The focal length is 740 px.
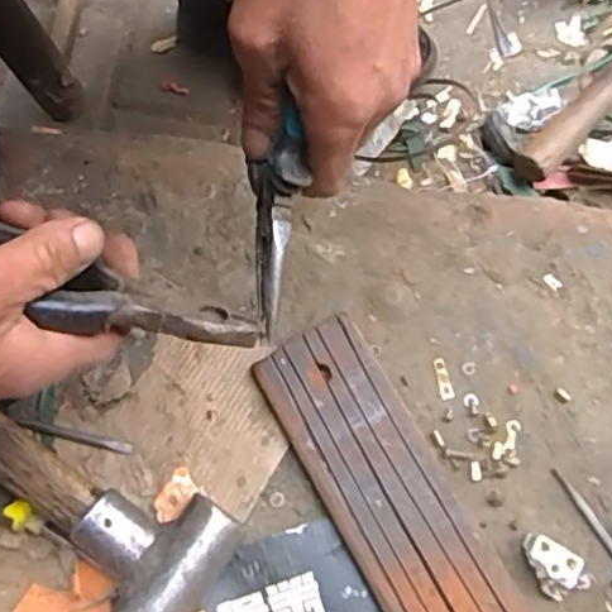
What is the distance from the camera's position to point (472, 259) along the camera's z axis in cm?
54.0

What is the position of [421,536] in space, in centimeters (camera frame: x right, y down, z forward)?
(6.8, 13.6, 45.6)

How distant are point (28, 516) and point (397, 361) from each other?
253 millimetres

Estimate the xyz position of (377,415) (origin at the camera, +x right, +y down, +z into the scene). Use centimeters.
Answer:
(4.4, 6.8, 47.6)

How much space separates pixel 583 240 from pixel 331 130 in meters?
0.305

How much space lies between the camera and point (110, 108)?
0.741m

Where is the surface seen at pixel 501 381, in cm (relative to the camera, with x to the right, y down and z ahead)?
(12.8, 4.8, 50.1)

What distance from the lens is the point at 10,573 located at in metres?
0.457

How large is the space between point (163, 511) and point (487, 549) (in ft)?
0.646

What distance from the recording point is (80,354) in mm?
304

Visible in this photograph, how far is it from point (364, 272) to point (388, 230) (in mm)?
42

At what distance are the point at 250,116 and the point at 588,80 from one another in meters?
0.535

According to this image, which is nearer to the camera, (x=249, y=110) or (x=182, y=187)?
(x=249, y=110)

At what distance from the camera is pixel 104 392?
19.04 inches

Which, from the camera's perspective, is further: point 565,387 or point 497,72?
point 497,72

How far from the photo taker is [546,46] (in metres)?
0.766

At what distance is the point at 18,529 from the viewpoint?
17.88 inches

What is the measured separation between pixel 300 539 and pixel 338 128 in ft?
0.886

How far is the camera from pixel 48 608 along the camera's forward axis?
17.61 inches

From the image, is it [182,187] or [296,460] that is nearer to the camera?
[296,460]

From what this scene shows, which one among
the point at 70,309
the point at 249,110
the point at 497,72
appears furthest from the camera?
the point at 497,72

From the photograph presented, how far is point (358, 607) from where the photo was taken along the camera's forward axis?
45.2 cm

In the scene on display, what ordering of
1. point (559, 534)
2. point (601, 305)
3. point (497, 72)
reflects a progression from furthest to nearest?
point (497, 72), point (601, 305), point (559, 534)
